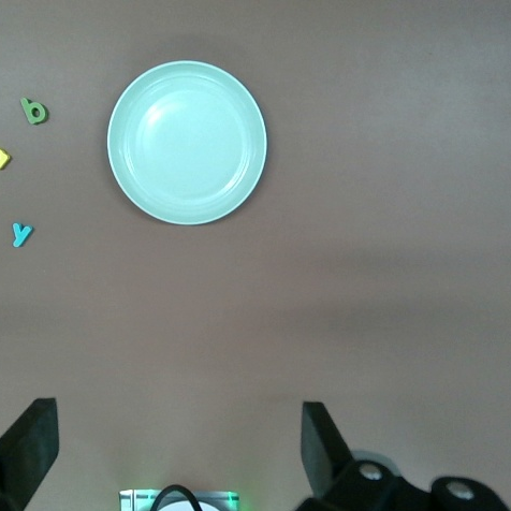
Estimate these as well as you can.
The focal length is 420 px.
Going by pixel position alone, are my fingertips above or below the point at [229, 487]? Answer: Above
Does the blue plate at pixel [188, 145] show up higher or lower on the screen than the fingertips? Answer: Higher
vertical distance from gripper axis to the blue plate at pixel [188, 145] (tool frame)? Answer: 16.2 cm up
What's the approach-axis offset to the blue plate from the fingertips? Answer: Approximately 39.4 cm
